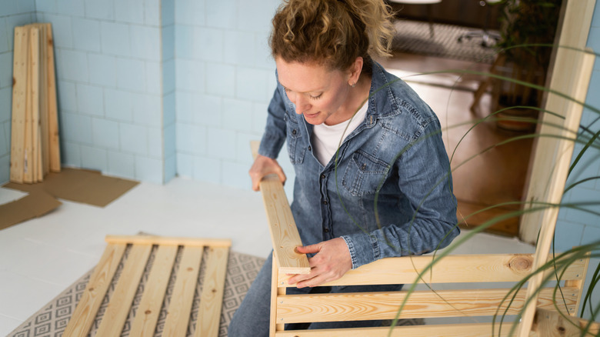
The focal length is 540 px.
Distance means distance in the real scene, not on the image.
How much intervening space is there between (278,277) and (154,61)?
2.26 metres

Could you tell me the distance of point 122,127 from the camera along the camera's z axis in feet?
11.0

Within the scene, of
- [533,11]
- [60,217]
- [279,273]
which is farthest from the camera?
[533,11]

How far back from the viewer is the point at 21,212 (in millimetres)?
2881

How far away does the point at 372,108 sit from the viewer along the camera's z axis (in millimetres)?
1458

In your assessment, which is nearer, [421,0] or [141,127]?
[141,127]

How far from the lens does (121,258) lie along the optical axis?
2605mm

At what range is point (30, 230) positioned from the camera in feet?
9.04

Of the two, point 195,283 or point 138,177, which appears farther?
point 138,177

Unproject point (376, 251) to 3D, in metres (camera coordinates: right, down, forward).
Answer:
(0.18, 0.20, 1.30)

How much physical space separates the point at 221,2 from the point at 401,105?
1867 millimetres

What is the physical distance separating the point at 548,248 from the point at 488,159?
11.6 feet

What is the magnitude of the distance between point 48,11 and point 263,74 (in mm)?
1346

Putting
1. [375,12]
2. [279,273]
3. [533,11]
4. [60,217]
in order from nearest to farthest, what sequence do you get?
[279,273] < [375,12] < [60,217] < [533,11]

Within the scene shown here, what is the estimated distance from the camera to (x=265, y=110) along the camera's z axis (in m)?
3.17

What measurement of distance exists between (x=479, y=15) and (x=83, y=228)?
22.4 ft

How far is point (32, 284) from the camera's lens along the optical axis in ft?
7.75

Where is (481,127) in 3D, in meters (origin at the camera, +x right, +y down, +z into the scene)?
(1.66, -0.38, 4.90)

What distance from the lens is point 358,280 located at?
4.09 feet

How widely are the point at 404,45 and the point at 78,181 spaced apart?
16.5 ft

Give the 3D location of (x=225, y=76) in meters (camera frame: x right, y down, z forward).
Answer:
(-0.44, -0.54, 3.16)

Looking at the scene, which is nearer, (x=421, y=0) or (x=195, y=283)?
(x=195, y=283)

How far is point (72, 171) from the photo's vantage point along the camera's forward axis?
3.45 meters
